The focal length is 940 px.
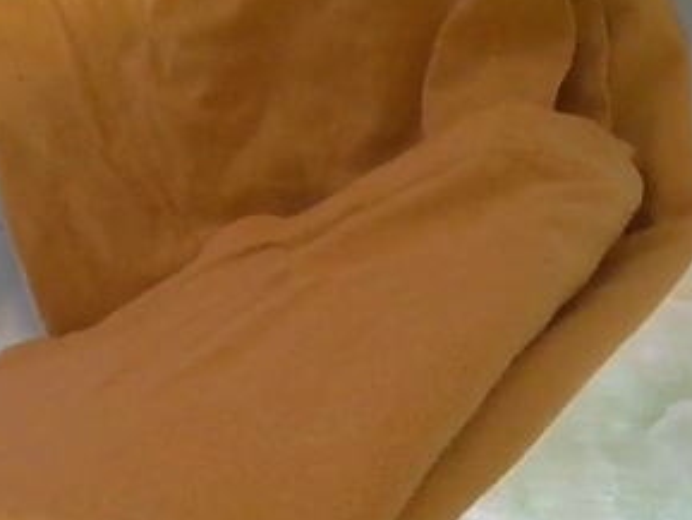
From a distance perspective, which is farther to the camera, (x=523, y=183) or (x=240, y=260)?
(x=240, y=260)

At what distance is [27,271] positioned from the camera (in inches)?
13.49

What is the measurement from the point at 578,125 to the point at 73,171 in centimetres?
18.0

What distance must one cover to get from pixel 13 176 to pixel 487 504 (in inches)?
8.04

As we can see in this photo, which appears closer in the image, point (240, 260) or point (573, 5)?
point (573, 5)

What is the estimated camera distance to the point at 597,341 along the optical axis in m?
0.208

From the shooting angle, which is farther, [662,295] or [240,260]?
[240,260]

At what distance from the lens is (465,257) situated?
0.202 meters

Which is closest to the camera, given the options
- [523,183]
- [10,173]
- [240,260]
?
[523,183]

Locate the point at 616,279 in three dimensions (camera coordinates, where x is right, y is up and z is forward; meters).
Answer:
(0.062, -0.005, 0.222)

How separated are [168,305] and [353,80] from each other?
8.4 centimetres

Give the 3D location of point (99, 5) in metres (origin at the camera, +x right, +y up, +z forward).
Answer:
(-0.082, 0.084, 0.309)

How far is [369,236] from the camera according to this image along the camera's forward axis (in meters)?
0.236

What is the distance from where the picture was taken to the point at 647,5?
239 mm

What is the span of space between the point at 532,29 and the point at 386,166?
0.050m

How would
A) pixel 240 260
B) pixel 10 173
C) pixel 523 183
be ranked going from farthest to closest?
pixel 10 173 > pixel 240 260 > pixel 523 183

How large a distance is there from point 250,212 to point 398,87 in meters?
0.061

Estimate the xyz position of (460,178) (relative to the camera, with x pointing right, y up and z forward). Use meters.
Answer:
(0.027, 0.019, 0.228)

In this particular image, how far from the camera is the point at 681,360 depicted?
0.248 meters

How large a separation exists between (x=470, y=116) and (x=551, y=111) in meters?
0.021

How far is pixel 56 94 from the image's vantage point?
325mm

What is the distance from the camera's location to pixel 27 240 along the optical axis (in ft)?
1.115

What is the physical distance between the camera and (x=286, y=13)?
0.276 m
